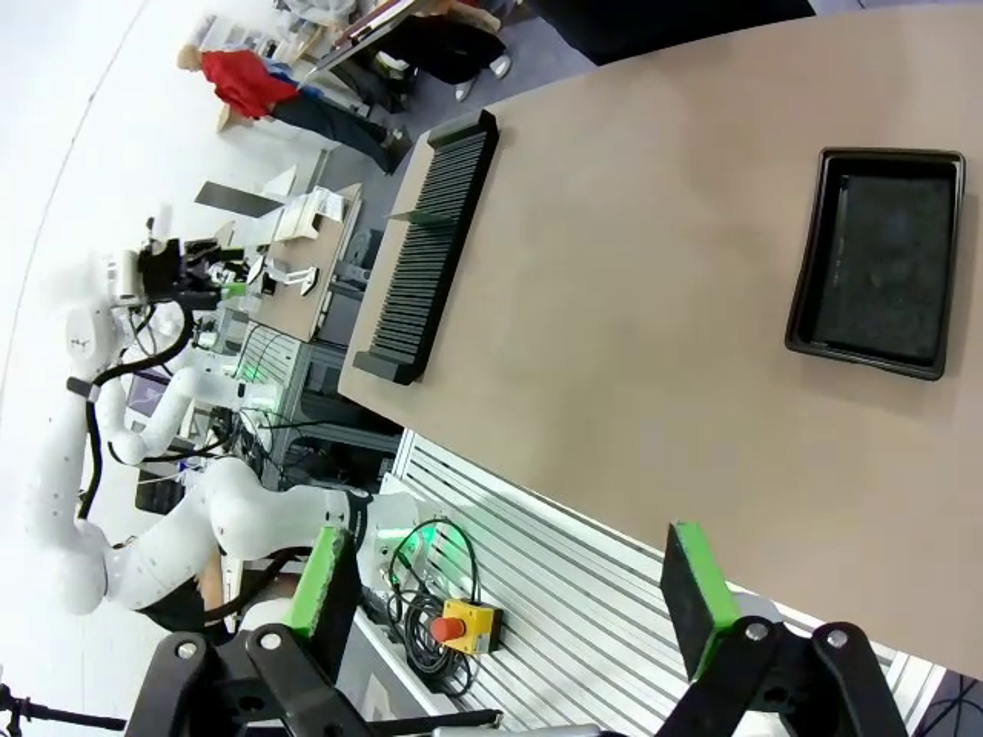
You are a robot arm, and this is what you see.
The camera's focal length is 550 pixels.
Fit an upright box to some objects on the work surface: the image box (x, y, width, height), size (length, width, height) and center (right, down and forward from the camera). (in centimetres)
- black plastic tray: [785, 149, 181, 232]; [19.0, 13.3, 2.6]; [31.4, -9.1, 35.8] cm

